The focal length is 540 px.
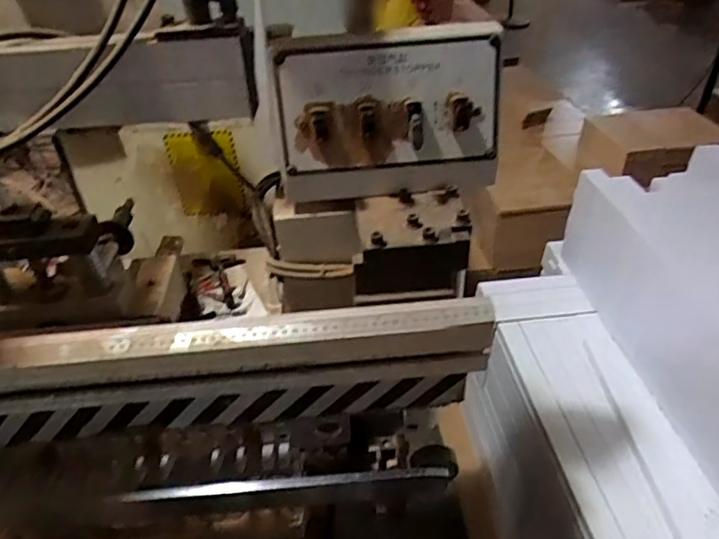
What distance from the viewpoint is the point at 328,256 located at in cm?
62.7

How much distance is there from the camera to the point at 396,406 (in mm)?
606

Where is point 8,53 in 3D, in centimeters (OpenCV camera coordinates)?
(-33.6, -20.7, 51.9)

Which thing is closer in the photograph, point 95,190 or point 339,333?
point 339,333

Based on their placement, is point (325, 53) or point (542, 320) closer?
point (325, 53)

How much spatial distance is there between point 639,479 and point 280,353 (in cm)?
73.1

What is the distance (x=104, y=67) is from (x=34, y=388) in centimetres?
32.5

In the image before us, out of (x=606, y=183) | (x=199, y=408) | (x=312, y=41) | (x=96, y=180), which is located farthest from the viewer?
(x=96, y=180)

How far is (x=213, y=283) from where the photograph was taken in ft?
3.528

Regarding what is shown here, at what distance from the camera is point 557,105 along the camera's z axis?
220.2 cm

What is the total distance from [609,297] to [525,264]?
50.7 centimetres

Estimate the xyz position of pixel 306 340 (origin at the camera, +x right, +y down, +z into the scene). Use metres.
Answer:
(-0.051, 0.069, 0.528)

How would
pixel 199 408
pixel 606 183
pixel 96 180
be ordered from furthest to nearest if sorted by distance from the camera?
pixel 96 180 > pixel 606 183 > pixel 199 408

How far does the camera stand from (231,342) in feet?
1.725

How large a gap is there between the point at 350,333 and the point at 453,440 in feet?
3.782

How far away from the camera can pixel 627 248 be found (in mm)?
1296

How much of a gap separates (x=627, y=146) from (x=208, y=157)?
145.1 centimetres

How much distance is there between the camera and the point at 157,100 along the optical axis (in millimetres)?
555

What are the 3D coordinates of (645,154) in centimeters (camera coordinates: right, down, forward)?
(85.6, -34.4, 165.3)

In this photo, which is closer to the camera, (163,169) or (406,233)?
(406,233)

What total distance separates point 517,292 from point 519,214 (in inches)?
17.99

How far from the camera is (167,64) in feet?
1.736

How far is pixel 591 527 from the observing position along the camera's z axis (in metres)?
0.880
